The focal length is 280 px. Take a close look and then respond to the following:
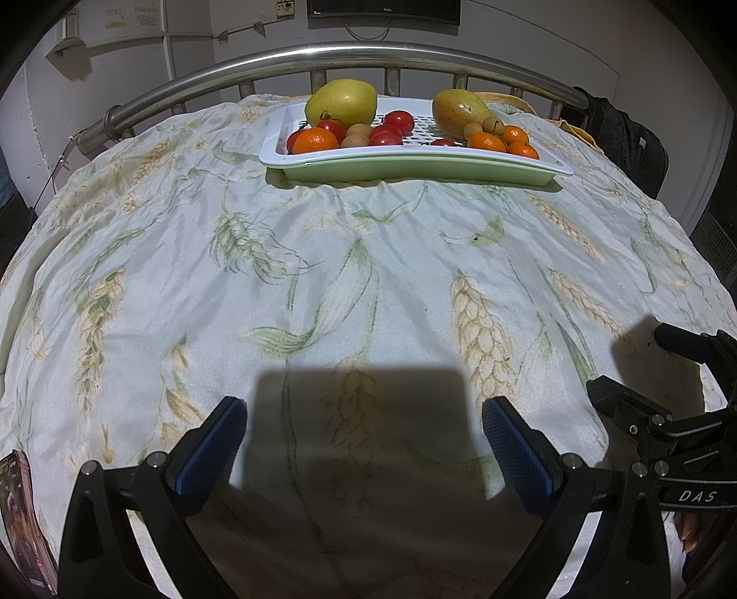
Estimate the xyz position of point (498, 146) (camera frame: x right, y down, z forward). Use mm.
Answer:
(127, -162, 210)

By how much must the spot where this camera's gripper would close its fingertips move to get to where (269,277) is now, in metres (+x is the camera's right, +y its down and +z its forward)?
(-0.050, -0.056, 0.013)

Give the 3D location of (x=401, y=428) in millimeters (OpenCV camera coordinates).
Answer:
(14, 41, 99)

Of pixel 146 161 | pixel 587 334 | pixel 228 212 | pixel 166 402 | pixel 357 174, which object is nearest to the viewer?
pixel 166 402

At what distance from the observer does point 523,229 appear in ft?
0.60

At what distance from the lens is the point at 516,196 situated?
0.21 meters

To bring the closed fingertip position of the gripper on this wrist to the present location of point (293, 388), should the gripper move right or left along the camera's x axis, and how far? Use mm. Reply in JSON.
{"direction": "left", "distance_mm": 28}

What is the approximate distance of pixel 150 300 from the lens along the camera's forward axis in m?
0.13

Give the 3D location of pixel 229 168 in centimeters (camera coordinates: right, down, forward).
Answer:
(-13.5, -14.9, 23.2)

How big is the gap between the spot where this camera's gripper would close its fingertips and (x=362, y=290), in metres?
0.05

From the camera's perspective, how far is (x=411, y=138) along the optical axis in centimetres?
27.0

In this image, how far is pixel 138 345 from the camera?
0.379 ft

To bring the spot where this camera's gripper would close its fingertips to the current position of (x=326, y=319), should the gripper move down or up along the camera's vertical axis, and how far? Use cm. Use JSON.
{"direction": "up", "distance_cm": 3.4}

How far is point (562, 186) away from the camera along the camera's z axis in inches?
9.87

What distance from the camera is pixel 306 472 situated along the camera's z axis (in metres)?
0.09

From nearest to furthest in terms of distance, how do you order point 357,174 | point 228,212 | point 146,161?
point 228,212
point 357,174
point 146,161

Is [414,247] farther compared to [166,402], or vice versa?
[414,247]

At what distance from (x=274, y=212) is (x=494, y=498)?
0.668 ft

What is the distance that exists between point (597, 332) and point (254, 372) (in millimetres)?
185

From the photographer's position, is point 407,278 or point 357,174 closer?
point 407,278

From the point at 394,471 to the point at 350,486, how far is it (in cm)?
1.6

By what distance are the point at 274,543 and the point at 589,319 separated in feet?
0.64

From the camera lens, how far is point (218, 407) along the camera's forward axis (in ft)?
0.29

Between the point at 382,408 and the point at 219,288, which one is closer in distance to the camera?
the point at 382,408

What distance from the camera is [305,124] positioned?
300mm

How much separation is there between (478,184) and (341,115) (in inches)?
5.78

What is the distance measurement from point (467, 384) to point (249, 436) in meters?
0.09
